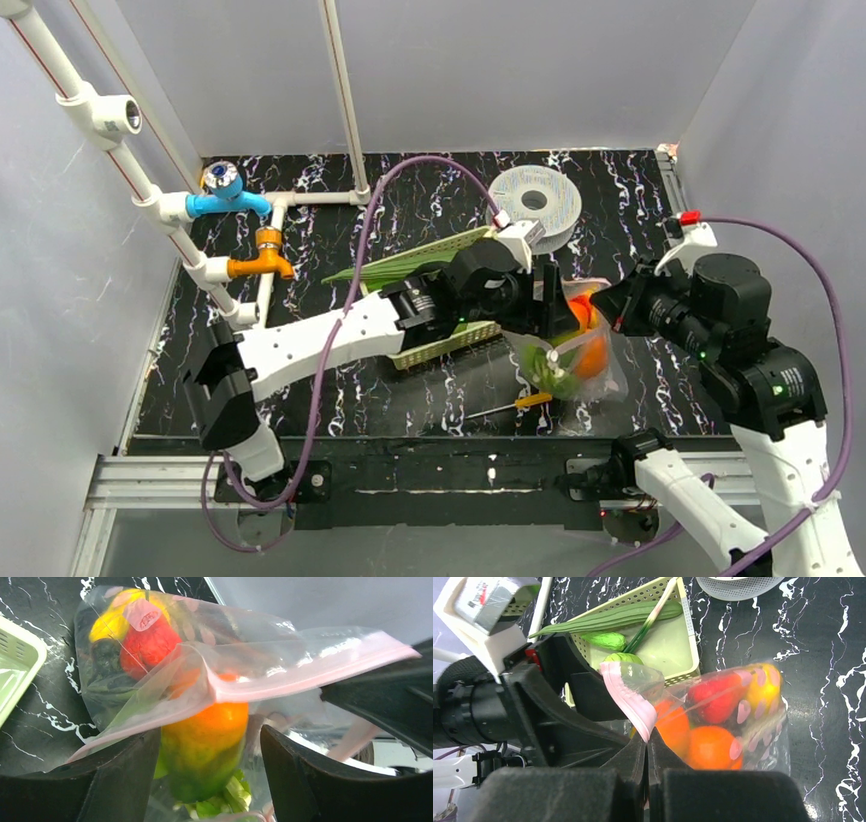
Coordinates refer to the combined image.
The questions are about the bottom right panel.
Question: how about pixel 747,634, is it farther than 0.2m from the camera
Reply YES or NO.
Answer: YES

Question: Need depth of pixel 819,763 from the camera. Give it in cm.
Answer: 34.8cm

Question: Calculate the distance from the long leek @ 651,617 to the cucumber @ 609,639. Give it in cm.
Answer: 10.9cm

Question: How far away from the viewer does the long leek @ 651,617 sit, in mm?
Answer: 462mm

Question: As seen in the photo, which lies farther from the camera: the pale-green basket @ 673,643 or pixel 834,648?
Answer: the pale-green basket @ 673,643

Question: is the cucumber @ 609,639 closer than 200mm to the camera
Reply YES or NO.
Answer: NO

